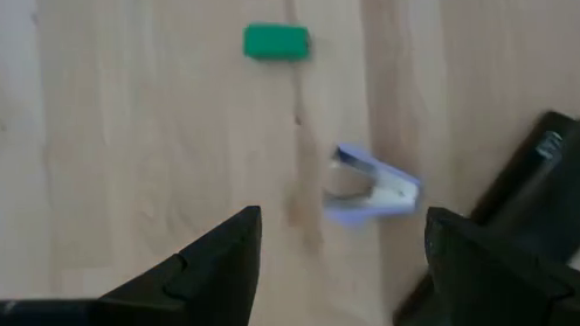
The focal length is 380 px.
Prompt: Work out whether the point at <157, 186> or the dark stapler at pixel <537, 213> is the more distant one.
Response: It would be the point at <157, 186>.

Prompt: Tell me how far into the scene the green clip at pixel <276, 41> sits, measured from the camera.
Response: Approximately 22.5 cm.

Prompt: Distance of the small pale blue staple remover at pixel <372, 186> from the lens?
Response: 23.0 cm, roughly.

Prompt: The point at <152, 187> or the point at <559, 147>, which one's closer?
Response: Looks like the point at <559, 147>.

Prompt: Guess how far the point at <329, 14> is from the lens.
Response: It's roughly 23.4 cm from the lens.

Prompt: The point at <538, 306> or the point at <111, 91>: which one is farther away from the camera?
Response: It would be the point at <111, 91>.

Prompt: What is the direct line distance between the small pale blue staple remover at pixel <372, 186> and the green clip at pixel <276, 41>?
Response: I'd say 10.5 cm.

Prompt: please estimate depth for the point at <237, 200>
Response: Roughly 25.7 cm.

